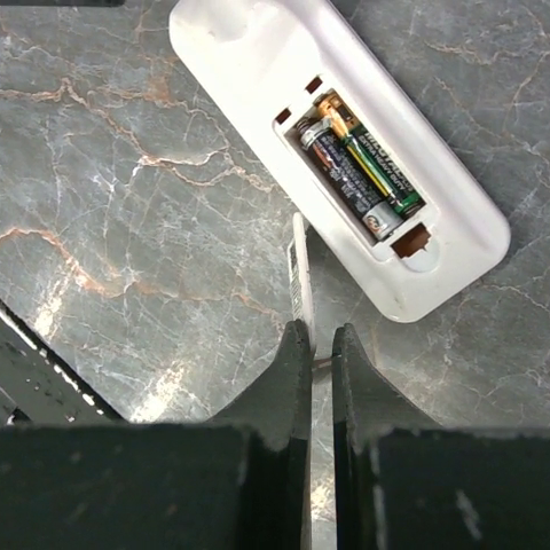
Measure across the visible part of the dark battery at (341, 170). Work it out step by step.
True span ≈ 4.5 cm
Edge pixels: (304, 119), (389, 234)
Span in pixels = √((389 − 304)² + (234 − 119)²) = 143 px
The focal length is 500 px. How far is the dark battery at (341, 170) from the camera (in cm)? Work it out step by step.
Depth = focal length × true span / span in pixels = 500 × 4.5 / 143 = 15.7 cm
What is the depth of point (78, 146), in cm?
20.7
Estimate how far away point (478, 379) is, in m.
0.174
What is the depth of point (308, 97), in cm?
15.1
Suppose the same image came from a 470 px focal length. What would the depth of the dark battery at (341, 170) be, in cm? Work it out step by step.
Depth = focal length × true span / span in pixels = 470 × 4.5 / 143 = 14.8 cm
